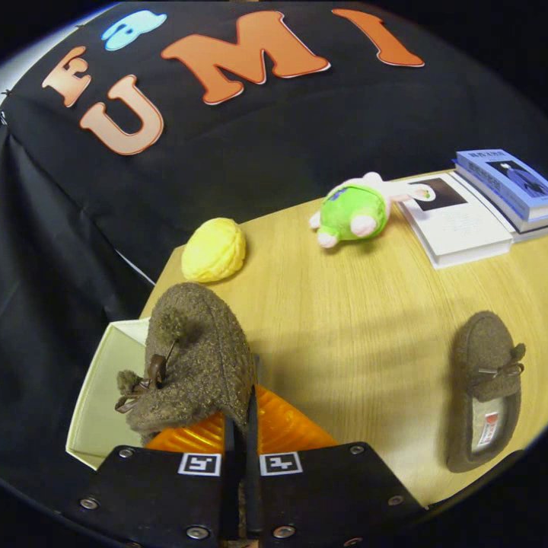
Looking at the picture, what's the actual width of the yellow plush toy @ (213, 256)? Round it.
around 0.14 metres
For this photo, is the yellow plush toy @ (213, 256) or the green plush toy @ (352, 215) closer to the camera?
the green plush toy
